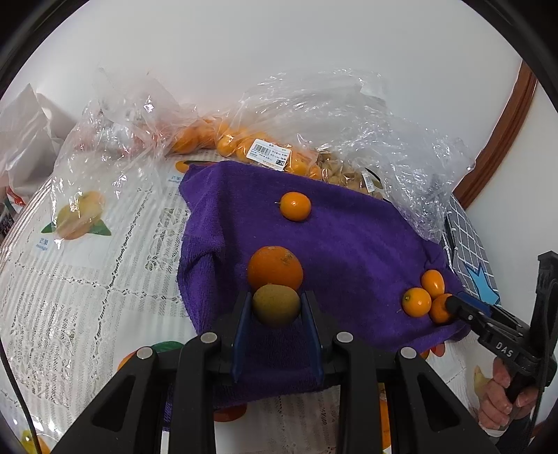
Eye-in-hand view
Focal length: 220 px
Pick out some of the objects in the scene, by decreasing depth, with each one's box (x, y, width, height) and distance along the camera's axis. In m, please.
clear plastic bag: [216, 69, 258, 173]; 0.323 m
large orange fruit: [285, 145, 26, 31]; 0.297 m
large orange fruit: [235, 132, 37, 31]; 0.292 m
large orange fruit: [216, 128, 31, 29]; 0.290 m
large orange fruit: [197, 119, 20, 30]; 0.287 m
large orange fruit: [172, 126, 27, 28]; 0.259 m
purple towel: [178, 161, 285, 245]; 0.232 m
large orange fruit: [279, 192, 32, 29]; 0.220 m
large orange fruit: [421, 269, 24, 31]; 0.219 m
large orange fruit: [402, 287, 29, 30]; 0.180 m
large orange fruit: [247, 246, 56, 46]; 0.147 m

